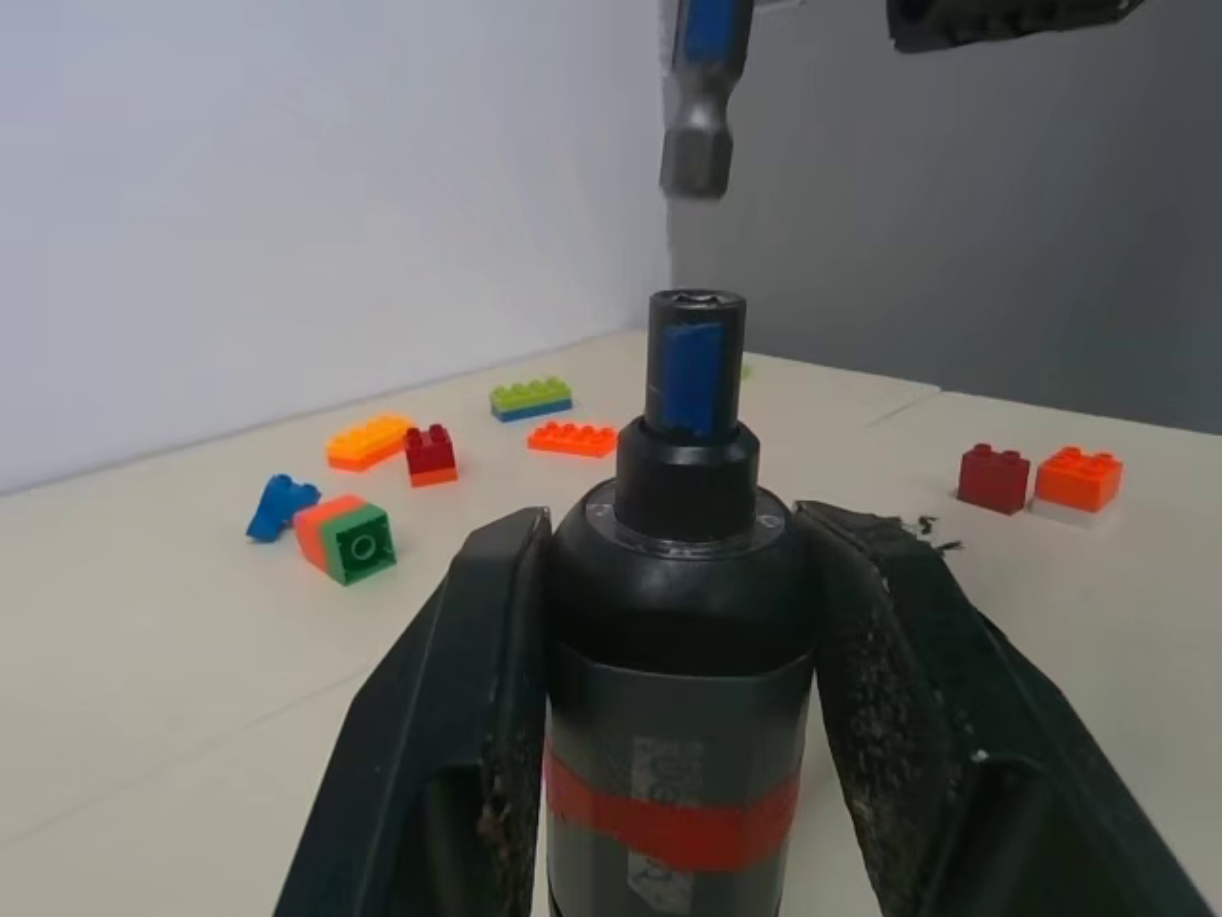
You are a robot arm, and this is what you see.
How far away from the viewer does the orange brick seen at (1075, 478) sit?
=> It's 40.1 centimeters away.
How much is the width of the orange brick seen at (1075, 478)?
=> roughly 4.1 centimeters
